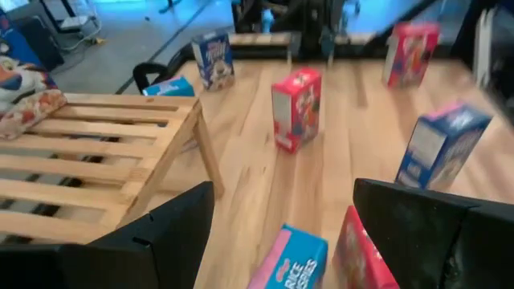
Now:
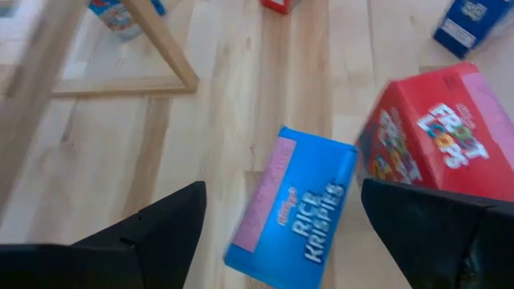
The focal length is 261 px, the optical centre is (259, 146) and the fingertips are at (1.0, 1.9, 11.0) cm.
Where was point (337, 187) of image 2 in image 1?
[313, 261]
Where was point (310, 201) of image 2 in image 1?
[296, 268]
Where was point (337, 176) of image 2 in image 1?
[315, 255]
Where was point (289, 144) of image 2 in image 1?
[287, 233]
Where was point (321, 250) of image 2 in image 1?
out of view
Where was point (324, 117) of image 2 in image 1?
[316, 228]
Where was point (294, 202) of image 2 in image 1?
[287, 267]
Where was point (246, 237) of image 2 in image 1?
[255, 287]
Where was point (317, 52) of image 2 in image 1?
[314, 183]
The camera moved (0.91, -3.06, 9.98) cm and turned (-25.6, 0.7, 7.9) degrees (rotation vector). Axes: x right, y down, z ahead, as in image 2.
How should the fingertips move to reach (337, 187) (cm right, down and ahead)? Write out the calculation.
Same point in image 1: (313, 261)
Lens distortion: small
With the camera's turn undone = (313, 261) rotated by (25.6, -0.7, -7.9) degrees = (312, 131)
Disparity in y = 131 - 187 = -56 px
Pixels from centre = 131 - 146 = -15 px
Depth = (focal length * move down - pixels from centre * move ahead) / disparity = (261 * (-3.06) - (-15) * 9.98) / (-56) = (-798.66 - (-149.7)) / (-56) = -648.96 / (-56) = 11.6 cm
Right of the camera = (x - centre x) * depth / focal length = (337 - 259) * 11.6 / 261 = 3.5 cm
Down from the camera = (y - centre y) * depth / focal length = (187 - 146) * 11.6 / 261 = 1.8 cm
From the fingertips = (right, down, depth) - fingertips = (3.5, 1.8, 11.6) - (1.0, 1.9, 11.0) = (2.5, -0.1, 0.6) cm
Between the fingers? maybe
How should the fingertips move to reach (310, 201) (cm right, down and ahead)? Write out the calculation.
Same point in image 1: (296, 268)
Lens distortion: small
With the camera's turn undone = (296, 268) rotated by (25.6, -0.7, -7.9) degrees = (297, 138)
Disparity in y = 138 - 201 = -63 px
Pixels from centre = 138 - 146 = -8 px
Depth = (focal length * move down - pixels from centre * move ahead) / disparity = (261 * (-3.06) - (-8) * 9.98) / (-63) = (-798.66 - (-79.84)) / (-63) = -718.82 / (-63) = 11.4 cm
Right of the camera = (x - centre x) * depth / focal length = (310 - 259) * 11.4 / 261 = 2.2 cm
Down from the camera = (y - centre y) * depth / focal length = (201 - 146) * 11.4 / 261 = 2.4 cm
From the fingertips = (right, down, depth) - fingertips = (2.2, 2.4, 11.4) - (1.0, 1.9, 11.0) = (1.2, 0.5, 0.4) cm
Between the fingers? yes
